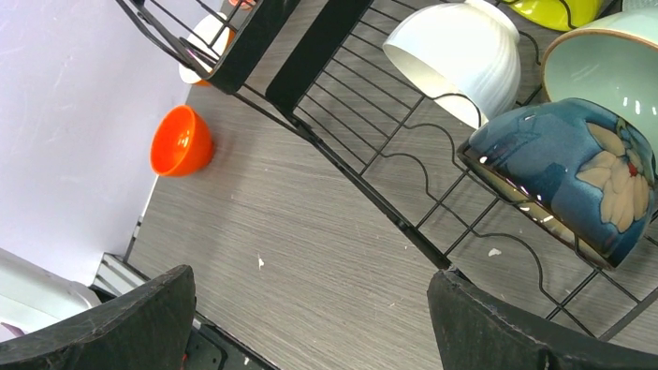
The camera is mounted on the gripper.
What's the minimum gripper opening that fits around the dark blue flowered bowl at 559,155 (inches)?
3.9
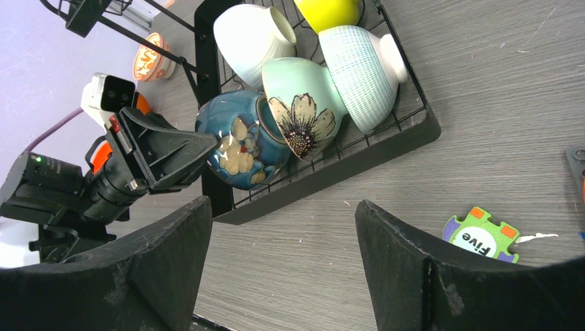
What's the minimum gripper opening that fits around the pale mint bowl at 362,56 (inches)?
2.6
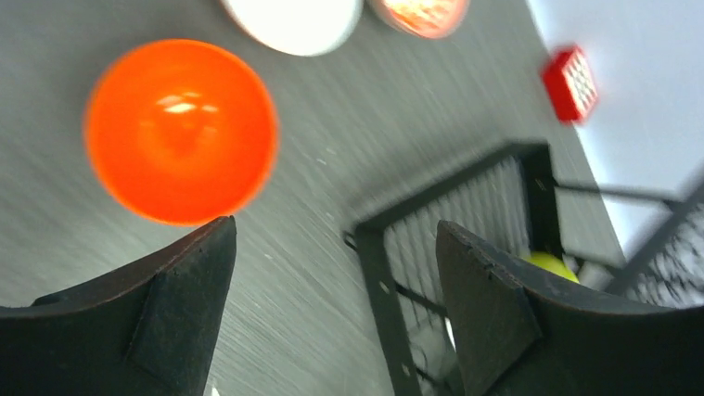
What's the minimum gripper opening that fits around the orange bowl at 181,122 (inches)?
4.6
